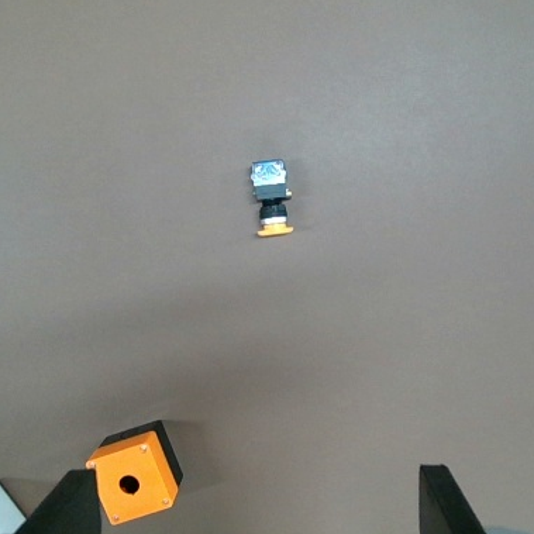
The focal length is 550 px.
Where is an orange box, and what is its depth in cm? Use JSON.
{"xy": [137, 465], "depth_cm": 57.3}
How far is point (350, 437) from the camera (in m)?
0.64
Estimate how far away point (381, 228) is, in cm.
59.8
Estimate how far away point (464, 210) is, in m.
0.59
